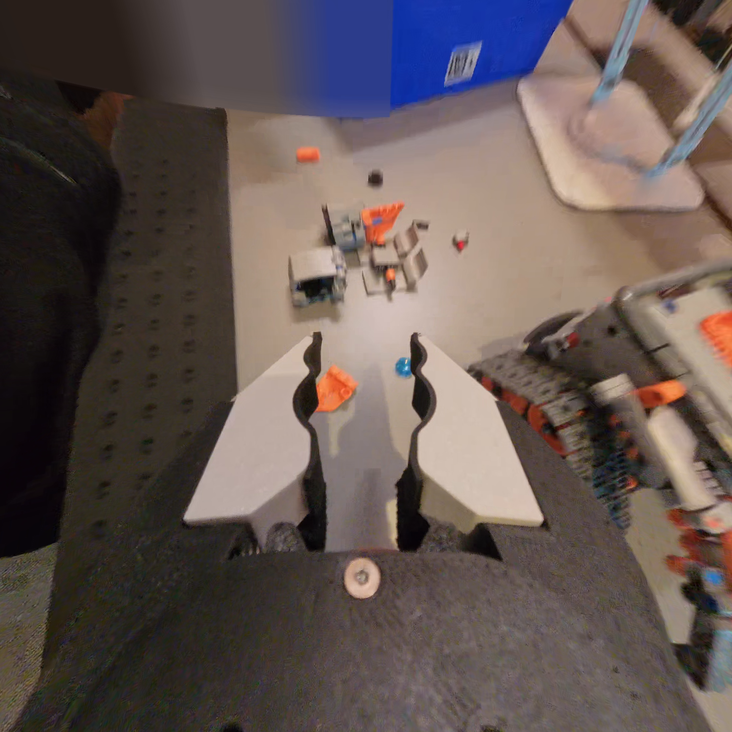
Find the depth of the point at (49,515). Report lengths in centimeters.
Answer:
Close to 23.0 centimeters.
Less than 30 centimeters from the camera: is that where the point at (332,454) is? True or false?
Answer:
true
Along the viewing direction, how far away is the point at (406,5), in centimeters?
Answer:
Somewhere near 27.4 centimeters.
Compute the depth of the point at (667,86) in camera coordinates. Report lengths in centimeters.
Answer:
Estimated at 41.8 centimeters.
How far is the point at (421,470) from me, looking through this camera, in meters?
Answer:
That's 0.072 meters.
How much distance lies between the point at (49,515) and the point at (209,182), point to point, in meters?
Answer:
I get 0.299 meters.
